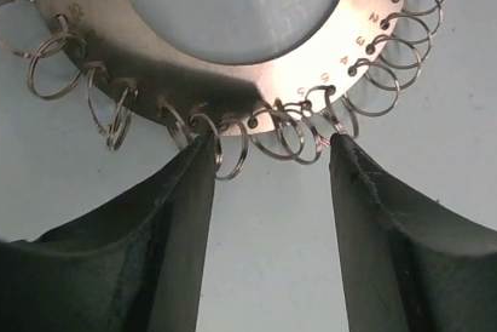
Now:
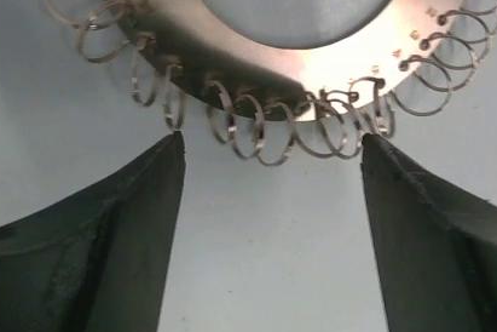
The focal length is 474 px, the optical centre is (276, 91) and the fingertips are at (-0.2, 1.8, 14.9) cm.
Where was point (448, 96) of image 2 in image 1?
[397, 95]
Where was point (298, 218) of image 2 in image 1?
[265, 219]
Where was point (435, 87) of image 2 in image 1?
[386, 87]
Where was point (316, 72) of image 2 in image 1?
[268, 84]
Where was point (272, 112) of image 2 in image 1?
[227, 127]
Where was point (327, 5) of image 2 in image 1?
[276, 10]
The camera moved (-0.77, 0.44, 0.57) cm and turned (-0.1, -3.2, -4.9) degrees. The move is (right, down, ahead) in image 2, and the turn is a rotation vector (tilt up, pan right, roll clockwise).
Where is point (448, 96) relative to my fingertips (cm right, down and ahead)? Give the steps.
Match in image 1: (397, 95)
Lens distortion: small
With the camera's turn undone = (397, 95) rotated by (0.1, 3.2, 4.9) degrees = (425, 106)
Shift in x = 425 - 448 = -23 px
Pixels from centre = 425 - 276 = 149 px
Depth = (focal length × move right - pixels from centre × move ahead) / shift = (474 × (-0.77) - 149 × 0.57) / (-23) = (-364.98 - 84.93) / (-23) = -449.91 / (-23) = 19.6 cm
Right of the camera = (x - centre x) × depth / focal length = (448 - 276) × 19.6 / 474 = 7.1 cm
Down from the camera = (y - centre y) × depth / focal length = (96 - 91) × 19.6 / 474 = 0.2 cm
From the fingertips = (right, down, depth) - fingertips = (7.1, 0.2, 19.6) - (-0.2, 1.8, 14.9) = (7.3, -1.6, 4.7) cm
Would closing now pinch that exact spot? no
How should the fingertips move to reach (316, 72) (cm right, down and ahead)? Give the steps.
Match in image 1: (268, 84)
Lens distortion: small
With the camera's turn undone = (268, 84) rotated by (0.1, 3.2, 4.9) degrees = (295, 84)
Shift in x = 295 - 316 = -21 px
Pixels from centre = 295 - 276 = 19 px
Depth = (focal length × move right - pixels from centre × move ahead) / shift = (474 × (-0.77) - 19 × 0.57) / (-21) = (-364.98 - 10.83) / (-21) = -375.81 / (-21) = 17.9 cm
Right of the camera = (x - centre x) × depth / focal length = (316 - 276) × 17.9 / 474 = 1.5 cm
Down from the camera = (y - centre y) × depth / focal length = (72 - 91) × 17.9 / 474 = -0.7 cm
From the fingertips = (right, down, depth) - fingertips = (1.5, -0.7, 17.9) - (-0.2, 1.8, 14.9) = (1.7, -2.5, 3.0) cm
Would closing now pinch that exact spot? no
